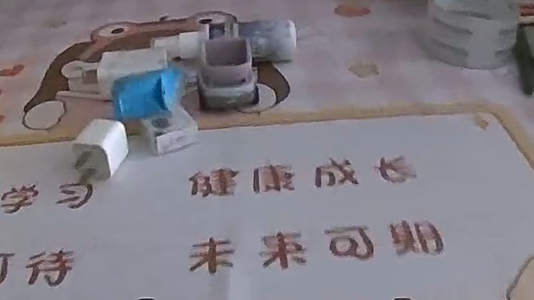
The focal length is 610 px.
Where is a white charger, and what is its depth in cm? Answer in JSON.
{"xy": [101, 150], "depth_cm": 35.8}
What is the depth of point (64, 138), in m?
0.412
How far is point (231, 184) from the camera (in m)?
0.364
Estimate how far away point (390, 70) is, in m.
0.485
